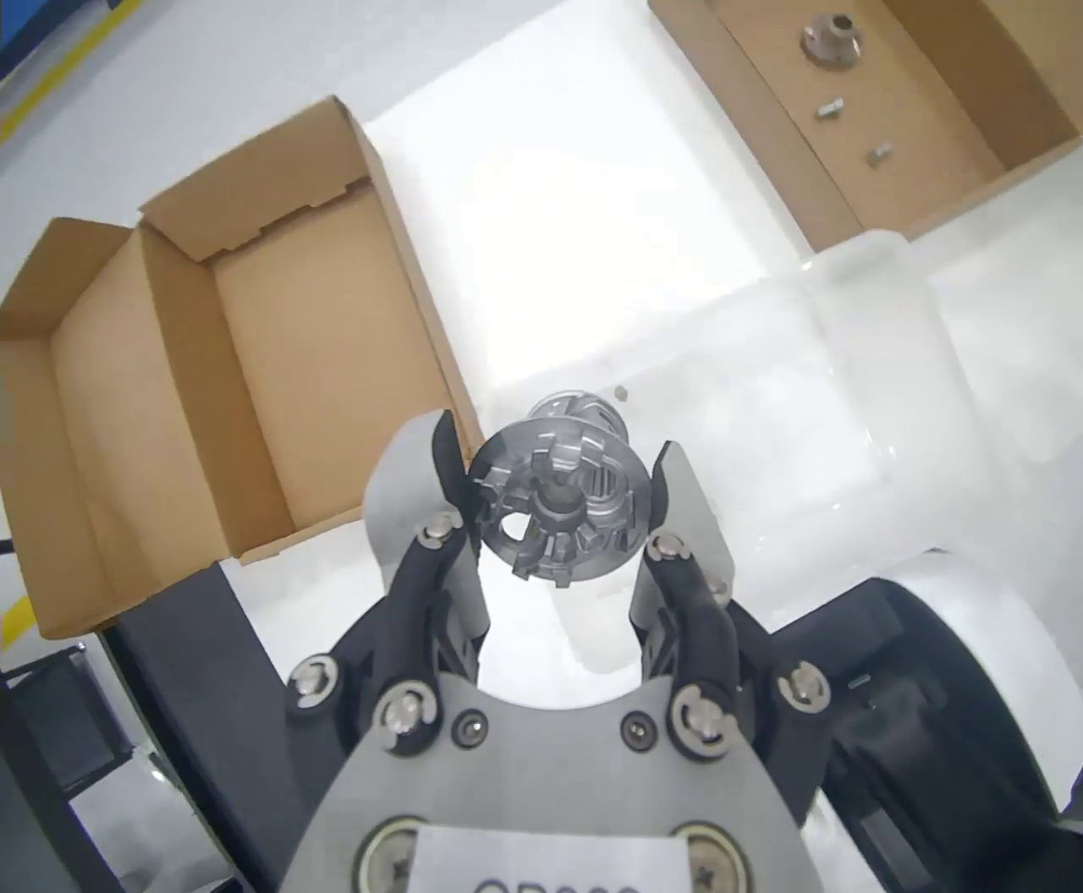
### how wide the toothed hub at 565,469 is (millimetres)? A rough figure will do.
52 mm

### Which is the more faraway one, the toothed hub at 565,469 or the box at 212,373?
the box

